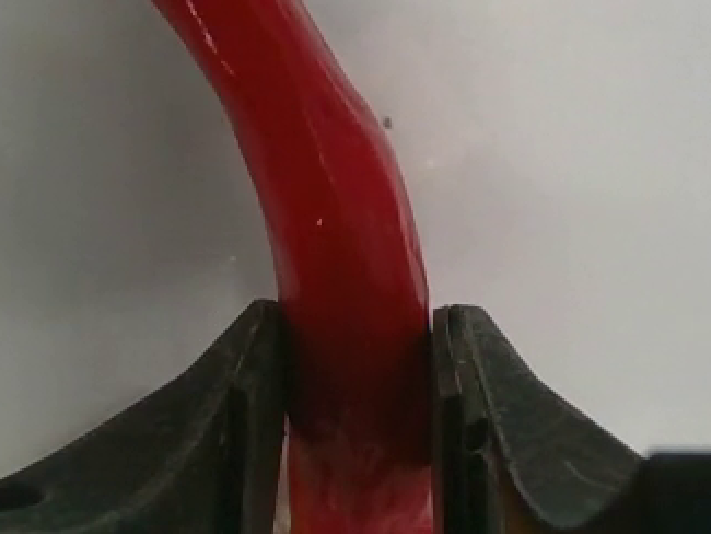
The range from the camera to point (x=434, y=447) is 13.5 cm.
The camera sees point (x=561, y=412) at a depth of 9.6 cm.
Of point (x=694, y=145) and point (x=267, y=167), the camera is farther from point (x=694, y=145).
Of point (x=694, y=125) and point (x=340, y=476), the shallower in depth is point (x=340, y=476).
Measured from the camera, point (x=340, y=20) is 15.3 cm away.
The segment joining point (x=434, y=447) and point (x=694, y=125) has a length of 8.6 cm.
